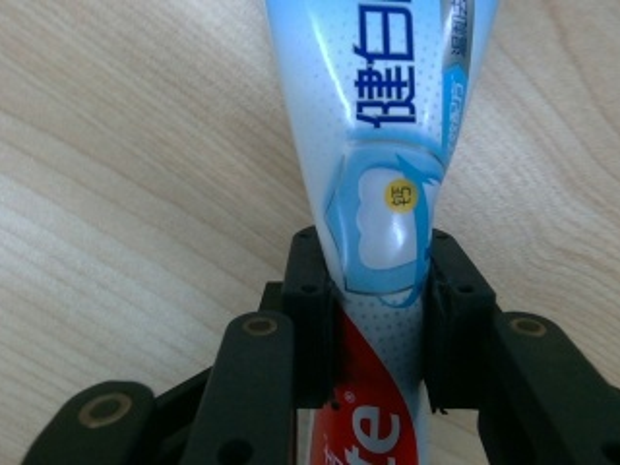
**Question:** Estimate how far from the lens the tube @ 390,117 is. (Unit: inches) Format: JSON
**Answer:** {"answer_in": 2.8}

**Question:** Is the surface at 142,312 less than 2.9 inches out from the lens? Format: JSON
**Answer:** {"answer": false}

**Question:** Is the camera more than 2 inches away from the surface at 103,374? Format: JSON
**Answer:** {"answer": true}

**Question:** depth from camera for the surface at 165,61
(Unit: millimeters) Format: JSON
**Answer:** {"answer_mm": 107}

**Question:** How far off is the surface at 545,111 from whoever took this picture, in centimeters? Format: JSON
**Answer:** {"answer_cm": 10.8}

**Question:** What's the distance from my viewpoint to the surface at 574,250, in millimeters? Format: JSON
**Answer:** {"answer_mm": 117}

